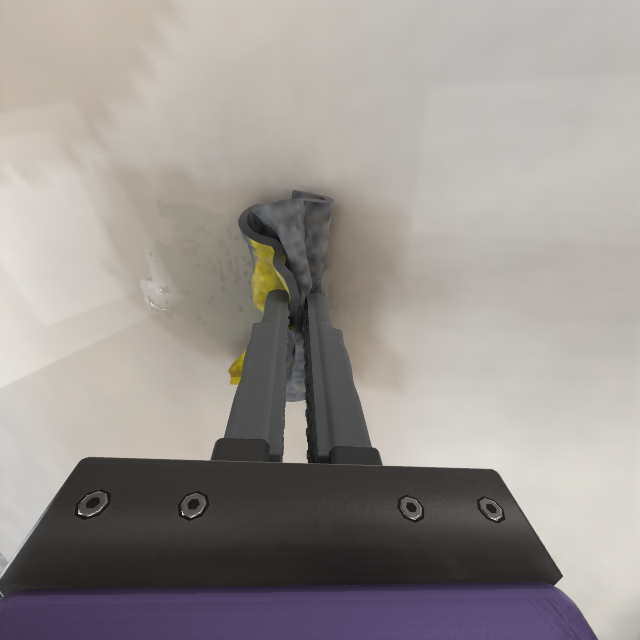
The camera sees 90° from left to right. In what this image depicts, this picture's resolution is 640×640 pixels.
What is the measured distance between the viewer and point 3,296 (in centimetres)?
23.0

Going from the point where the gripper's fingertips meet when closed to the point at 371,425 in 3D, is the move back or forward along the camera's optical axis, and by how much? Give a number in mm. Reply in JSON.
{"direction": "forward", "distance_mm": 45}

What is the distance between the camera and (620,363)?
15.8 cm

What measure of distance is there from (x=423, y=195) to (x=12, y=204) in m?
0.24

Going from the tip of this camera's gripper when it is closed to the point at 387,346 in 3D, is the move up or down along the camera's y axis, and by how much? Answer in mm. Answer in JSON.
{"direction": "down", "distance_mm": 23}

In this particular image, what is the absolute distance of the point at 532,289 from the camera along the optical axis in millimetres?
150

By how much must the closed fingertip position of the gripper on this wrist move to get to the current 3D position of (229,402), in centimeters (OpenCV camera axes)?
(-5.4, 6.8, 6.5)

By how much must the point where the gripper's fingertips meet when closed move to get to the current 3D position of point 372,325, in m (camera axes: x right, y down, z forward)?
(0.042, 0.011, 0.010)

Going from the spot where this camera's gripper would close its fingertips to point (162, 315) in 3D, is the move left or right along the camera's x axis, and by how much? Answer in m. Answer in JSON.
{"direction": "left", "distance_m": 0.090}

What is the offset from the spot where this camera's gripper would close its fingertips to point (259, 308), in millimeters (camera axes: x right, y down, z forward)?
(-20, 1, 4)

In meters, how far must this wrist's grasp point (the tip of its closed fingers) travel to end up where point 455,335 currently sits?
0.09

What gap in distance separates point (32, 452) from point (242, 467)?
0.41 metres

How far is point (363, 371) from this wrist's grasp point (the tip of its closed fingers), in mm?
61

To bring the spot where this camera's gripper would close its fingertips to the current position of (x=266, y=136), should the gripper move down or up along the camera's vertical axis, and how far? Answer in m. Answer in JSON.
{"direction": "up", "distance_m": 0.076}

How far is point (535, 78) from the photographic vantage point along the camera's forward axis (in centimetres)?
11.6

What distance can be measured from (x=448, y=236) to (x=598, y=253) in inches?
2.48

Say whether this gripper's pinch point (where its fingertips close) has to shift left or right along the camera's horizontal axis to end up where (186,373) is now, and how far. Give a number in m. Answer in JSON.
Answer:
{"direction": "left", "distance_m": 0.084}

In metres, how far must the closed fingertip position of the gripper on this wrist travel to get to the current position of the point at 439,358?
0.09

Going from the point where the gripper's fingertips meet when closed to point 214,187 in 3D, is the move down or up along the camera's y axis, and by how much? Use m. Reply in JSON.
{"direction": "up", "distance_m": 0.059}

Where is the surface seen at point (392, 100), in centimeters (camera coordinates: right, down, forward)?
(2.9, -8.9, 12.8)
